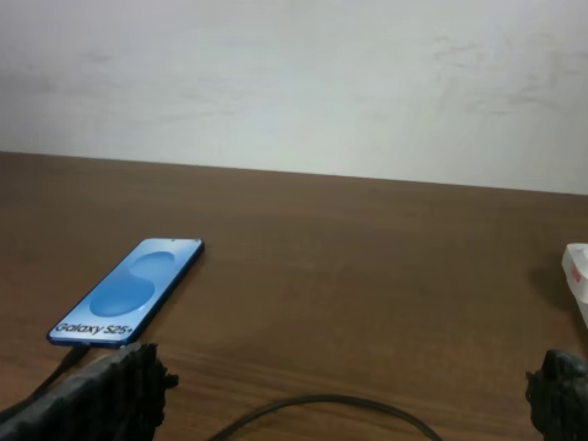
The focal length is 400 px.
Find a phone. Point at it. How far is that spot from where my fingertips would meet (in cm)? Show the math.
Where the fingertips would meet: pixel (350, 365), depth ≈ 9.5 cm
Phone: pixel (108, 319), depth ≈ 34.5 cm
Forward = object depth - fingertip depth = 34.5 - 9.5 = 25.0 cm
Right of the fingertips ≈ -21.2 cm
Down from the fingertips ≈ 5.3 cm
Distance = sqrt(forward^2 + right^2 + down^2) = sqrt(25.0^2 + (-21.2)^2 + 5.3^2) = 33.2 cm
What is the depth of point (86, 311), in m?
0.354
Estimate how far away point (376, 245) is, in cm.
46.8
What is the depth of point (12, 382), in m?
0.296
